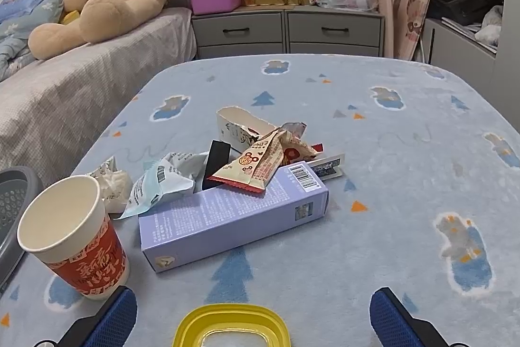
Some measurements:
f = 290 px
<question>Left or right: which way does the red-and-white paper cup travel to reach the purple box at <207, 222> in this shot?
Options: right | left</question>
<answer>right</answer>
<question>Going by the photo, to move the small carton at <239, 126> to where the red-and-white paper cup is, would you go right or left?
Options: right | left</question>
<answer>left</answer>
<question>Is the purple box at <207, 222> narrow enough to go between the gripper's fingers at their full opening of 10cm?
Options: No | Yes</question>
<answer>Yes</answer>
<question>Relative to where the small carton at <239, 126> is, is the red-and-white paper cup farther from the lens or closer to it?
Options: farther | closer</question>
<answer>closer</answer>
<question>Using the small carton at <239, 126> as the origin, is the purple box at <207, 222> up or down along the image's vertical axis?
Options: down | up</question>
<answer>down</answer>
